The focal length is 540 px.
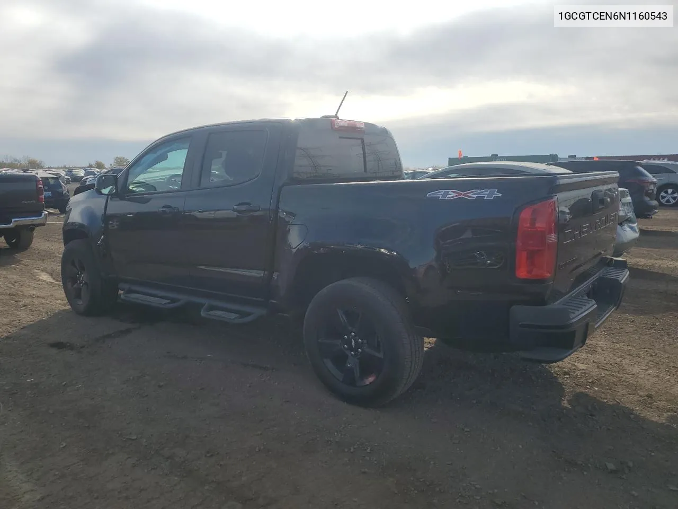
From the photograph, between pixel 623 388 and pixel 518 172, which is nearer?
pixel 623 388

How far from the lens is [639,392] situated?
12.4ft

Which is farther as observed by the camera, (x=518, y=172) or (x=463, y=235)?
(x=518, y=172)

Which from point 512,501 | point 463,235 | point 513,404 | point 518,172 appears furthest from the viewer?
point 518,172

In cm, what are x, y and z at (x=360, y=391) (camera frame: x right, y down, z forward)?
(15, 91, 357)

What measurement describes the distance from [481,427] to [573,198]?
150 centimetres

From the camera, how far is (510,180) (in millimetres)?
2990

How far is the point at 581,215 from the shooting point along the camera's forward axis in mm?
3291

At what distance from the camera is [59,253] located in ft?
33.6

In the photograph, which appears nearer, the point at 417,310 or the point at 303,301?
the point at 417,310

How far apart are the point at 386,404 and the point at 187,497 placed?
144 cm

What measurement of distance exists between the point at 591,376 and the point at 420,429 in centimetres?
158

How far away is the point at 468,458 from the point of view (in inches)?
119

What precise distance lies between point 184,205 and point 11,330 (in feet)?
7.76

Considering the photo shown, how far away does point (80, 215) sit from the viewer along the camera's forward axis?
5770mm

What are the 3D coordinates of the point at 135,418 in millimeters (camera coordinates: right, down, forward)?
(-1322, 1064, 3488)

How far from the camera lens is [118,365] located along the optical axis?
14.5 ft

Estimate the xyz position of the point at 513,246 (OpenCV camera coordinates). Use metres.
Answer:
(0.96, -0.05, 2.96)

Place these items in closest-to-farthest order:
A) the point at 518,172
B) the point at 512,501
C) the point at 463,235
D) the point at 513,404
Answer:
the point at 512,501
the point at 463,235
the point at 513,404
the point at 518,172

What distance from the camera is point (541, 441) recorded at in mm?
3168

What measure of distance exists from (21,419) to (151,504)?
145 centimetres

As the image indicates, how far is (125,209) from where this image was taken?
17.2ft

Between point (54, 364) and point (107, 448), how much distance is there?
1.66 metres
